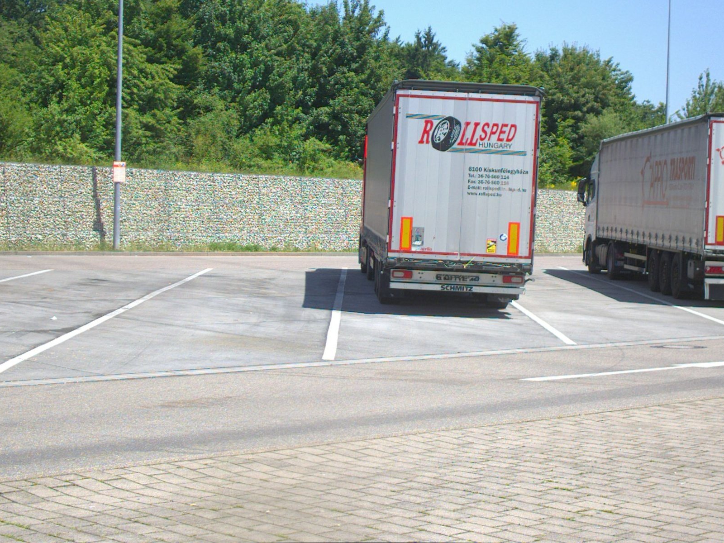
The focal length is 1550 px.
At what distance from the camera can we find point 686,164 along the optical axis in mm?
35256

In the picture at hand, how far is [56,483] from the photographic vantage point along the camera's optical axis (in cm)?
828

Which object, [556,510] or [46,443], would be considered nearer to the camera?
[556,510]

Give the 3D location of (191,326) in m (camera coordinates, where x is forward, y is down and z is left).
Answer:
(22.68, 0.80, 2.50)

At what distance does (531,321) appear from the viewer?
2616 cm

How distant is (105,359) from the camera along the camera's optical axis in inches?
704

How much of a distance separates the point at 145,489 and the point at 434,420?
4724 millimetres

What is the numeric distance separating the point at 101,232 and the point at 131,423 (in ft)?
119

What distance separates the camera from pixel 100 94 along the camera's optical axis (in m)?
51.1

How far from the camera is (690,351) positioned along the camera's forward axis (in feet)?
69.1

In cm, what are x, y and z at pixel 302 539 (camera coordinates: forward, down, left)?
(710, 122, 27)

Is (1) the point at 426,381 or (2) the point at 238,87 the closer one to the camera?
(1) the point at 426,381

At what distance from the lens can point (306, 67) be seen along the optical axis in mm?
57999

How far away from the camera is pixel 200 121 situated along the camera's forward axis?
183 ft

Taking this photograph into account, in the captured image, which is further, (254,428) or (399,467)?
(254,428)

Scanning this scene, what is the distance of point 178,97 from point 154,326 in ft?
104

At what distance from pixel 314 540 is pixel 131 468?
76.6 inches

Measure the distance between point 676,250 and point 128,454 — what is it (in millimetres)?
28068

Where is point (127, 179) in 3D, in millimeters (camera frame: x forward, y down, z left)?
(48788, -2885, 7373)

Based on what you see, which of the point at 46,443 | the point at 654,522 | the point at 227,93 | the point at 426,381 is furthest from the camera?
the point at 227,93

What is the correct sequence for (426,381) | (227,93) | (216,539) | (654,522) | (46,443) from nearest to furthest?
(216,539)
(654,522)
(46,443)
(426,381)
(227,93)

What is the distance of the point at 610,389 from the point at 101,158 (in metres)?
37.2

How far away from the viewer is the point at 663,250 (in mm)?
38062
